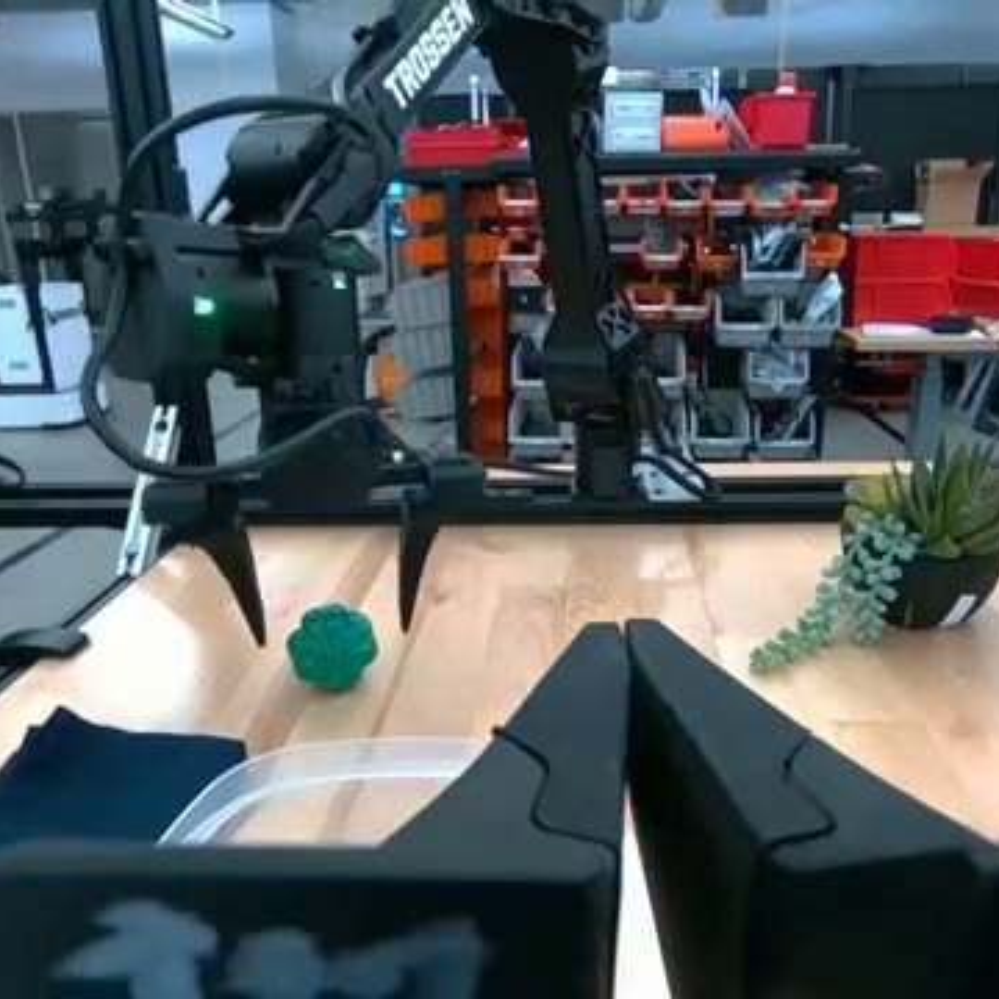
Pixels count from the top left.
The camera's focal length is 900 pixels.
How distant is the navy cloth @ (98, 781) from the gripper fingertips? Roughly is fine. 36 cm
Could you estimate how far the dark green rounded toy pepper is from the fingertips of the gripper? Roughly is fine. 39 cm
